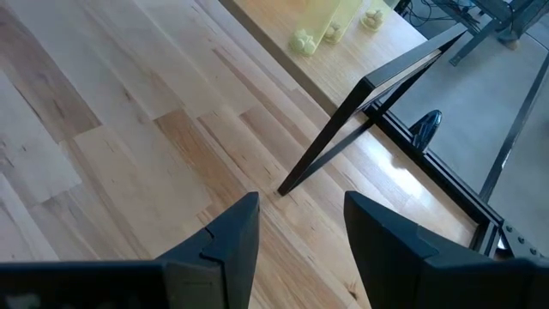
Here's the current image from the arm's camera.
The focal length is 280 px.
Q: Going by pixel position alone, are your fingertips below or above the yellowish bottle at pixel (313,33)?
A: Below.
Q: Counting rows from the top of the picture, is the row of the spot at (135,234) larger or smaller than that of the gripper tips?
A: Larger.
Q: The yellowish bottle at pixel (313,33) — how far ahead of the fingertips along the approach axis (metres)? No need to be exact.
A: ~0.16 m.
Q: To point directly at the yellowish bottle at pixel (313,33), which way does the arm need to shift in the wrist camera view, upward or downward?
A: Up.
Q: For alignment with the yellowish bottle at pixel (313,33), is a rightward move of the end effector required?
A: Yes.
